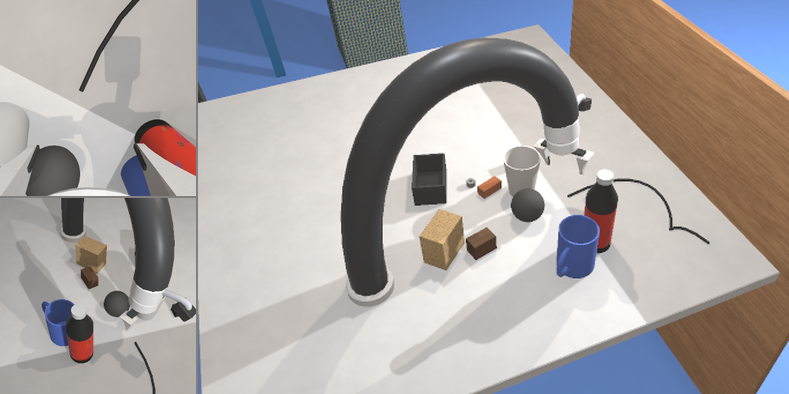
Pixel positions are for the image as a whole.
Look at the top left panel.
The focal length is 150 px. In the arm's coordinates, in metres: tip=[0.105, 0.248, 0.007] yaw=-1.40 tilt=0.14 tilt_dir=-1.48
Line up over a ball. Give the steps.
Ball: pixel (53, 172)
Where the gripper would land: (75, 99)
Offset right in the image ≈ -0.032 m
Offset up in the image ≈ -0.059 m
Image right, in the arm's axes = (cos(yaw), sin(yaw)) = (cos(-1.40), sin(-1.40)) = (0.170, -0.985)
Image up, in the arm's axes = (-sin(yaw), cos(yaw)) = (0.985, 0.170)
Move = offset right · image right + offset up · image up = -0.032 · (0.170, -0.985) + (-0.059) · (0.985, 0.170) = (-0.064, 0.021) m
Target = tip + move = (0.105, 0.248) + (-0.064, 0.021) = (0.041, 0.269) m
Length of the move = √((-0.064)² + 0.021²) = 0.067 m
Lined up before the move (within 0.02 m)? 0.067 ≥ 0.02, so no
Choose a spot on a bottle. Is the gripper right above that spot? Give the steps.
Bottle: pixel (175, 149)
Where the gripper would land: (75, 99)
Offset right in the image ≈ 0.107 m
Offset up in the image ≈ -0.044 m
Image right, in the arm's axes = (cos(yaw), sin(yaw)) = (cos(-1.40), sin(-1.40)) = (0.170, -0.985)
Image up, in the arm's axes = (-sin(yaw), cos(yaw)) = (0.985, 0.170)
Move = offset right · image right + offset up · image up = 0.107 · (0.170, -0.985) + (-0.044) · (0.985, 0.170) = (-0.025, -0.113) m
Target = tip + move = (0.105, 0.248) + (-0.025, -0.113) = (0.080, 0.135) m
Length of the move = √((-0.025)² + (-0.113)²) = 0.116 m
Lined up (within 0.02 m)? 0.116 ≥ 0.02, so no
